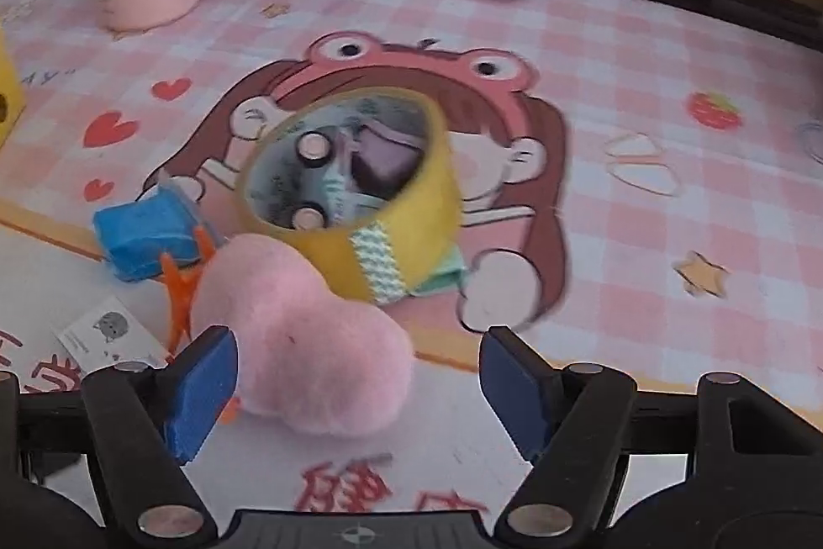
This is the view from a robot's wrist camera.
**Question:** how long is the plush at pixel (310, 346) actually, not in the image
Answer in mm.
**Answer:** From one end to the other, the plush at pixel (310, 346) is roughly 74 millimeters.

